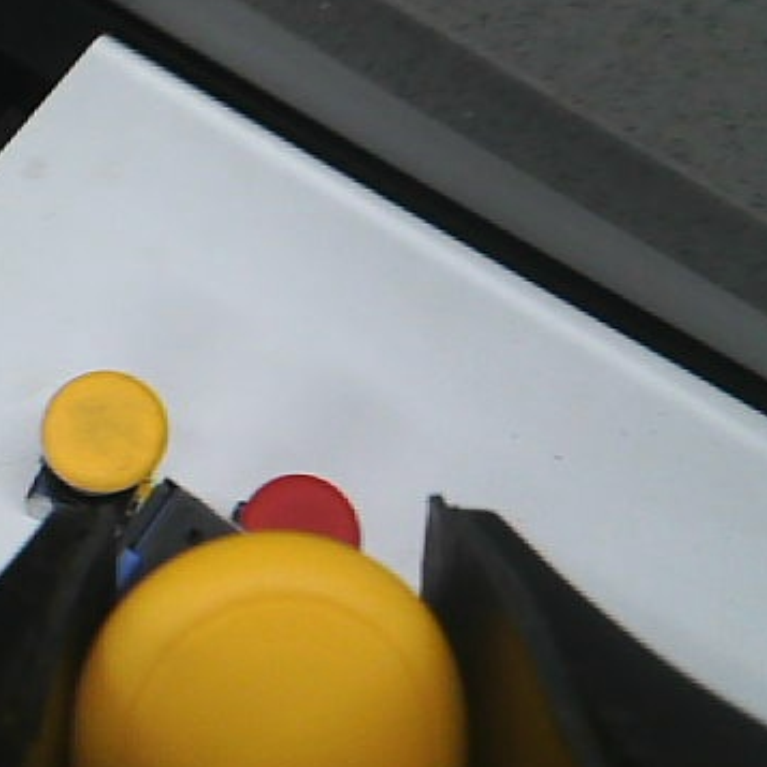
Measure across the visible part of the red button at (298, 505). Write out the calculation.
Actual span ≈ 3.2 cm
Edges: (251, 498), (355, 514)
Span in the image = sqrt((355 - 251)^2 + (514 - 498)^2) = 105 px
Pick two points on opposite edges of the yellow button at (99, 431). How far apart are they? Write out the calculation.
Actual span ≈ 3.7 cm
Edges: (41, 431), (166, 431)
Span in the image = 166 - 41 = 125 px
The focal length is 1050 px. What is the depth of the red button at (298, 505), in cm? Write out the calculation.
Depth = focal length * actual span / span in the image = 1050 * 3.2 / 105 = 32.0 cm
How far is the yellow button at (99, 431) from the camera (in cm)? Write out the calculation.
Depth = focal length * actual span / span in the image = 1050 * 3.7 / 125 = 31.1 cm
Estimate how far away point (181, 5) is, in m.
0.439
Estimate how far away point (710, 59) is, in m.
0.396
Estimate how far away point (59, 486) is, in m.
0.340
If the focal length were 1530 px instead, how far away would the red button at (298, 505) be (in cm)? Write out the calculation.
Depth = focal length * actual span / span in the image = 1530 * 3.2 / 105 = 46.6 cm
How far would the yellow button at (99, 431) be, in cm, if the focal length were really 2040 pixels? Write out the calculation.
Depth = focal length * actual span / span in the image = 2040 * 3.7 / 125 = 60.4 cm
